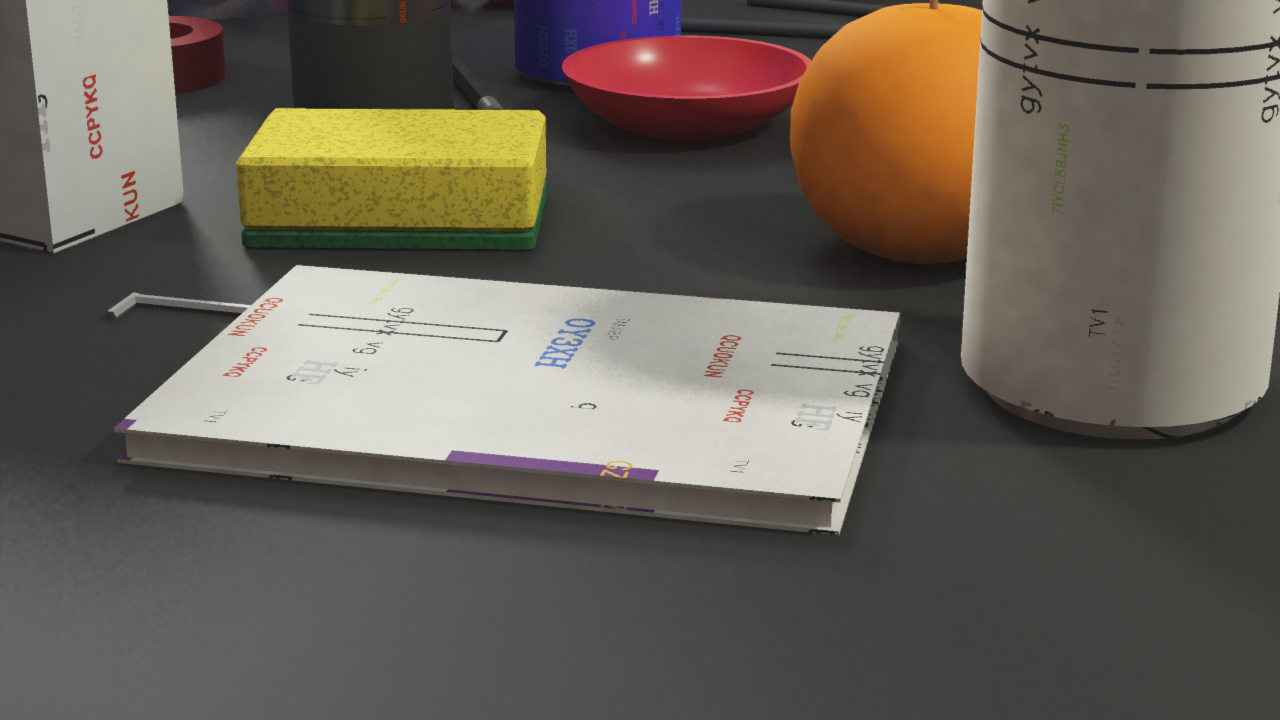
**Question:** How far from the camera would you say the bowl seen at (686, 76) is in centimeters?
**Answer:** 80.8 cm

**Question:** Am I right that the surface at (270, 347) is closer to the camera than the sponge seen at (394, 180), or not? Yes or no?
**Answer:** Yes

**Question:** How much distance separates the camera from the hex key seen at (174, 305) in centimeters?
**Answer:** 60.2 cm

